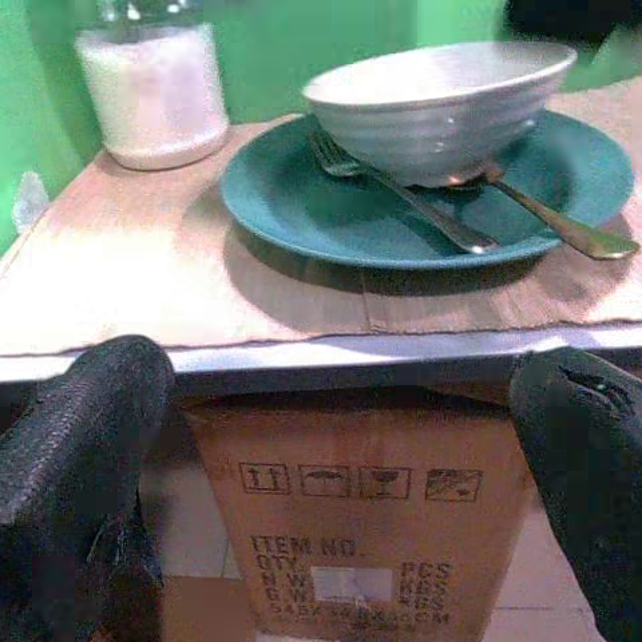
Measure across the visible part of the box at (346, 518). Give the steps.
Physical size ~ 30.4 cm
Opposite edges: (226, 524), (524, 511)
Size in pixels = sqrt((524 - 226)**2 + (524 - 511)**2) = 298 px
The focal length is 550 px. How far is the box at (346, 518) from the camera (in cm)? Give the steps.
Distance from the camera = focal length * physical size / size in pixels = 550 * 30.4 / 298 = 56.1 cm
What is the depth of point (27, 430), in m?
0.067
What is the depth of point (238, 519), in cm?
58.3
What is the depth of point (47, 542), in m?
0.060
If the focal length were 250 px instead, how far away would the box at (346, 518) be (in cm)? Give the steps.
Distance from the camera = focal length * physical size / size in pixels = 250 * 30.4 / 298 = 25.5 cm
